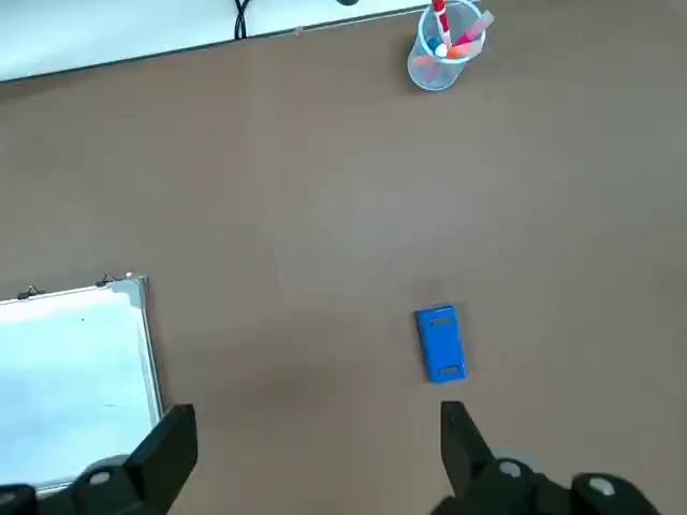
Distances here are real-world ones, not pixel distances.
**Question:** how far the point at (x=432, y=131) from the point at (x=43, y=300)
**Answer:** 64.3 centimeters

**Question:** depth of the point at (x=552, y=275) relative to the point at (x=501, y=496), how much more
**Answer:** 55.0 centimeters

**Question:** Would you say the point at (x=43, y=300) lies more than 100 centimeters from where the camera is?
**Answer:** nope

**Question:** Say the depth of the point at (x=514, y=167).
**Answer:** 63.6 centimeters

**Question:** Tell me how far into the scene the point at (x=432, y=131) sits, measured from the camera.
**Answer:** 63.5 centimeters

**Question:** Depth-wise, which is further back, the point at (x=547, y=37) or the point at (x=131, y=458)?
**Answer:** the point at (x=547, y=37)

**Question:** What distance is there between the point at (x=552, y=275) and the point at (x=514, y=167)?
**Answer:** 17.5 centimeters

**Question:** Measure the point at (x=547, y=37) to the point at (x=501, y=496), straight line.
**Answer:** 73.2 centimeters

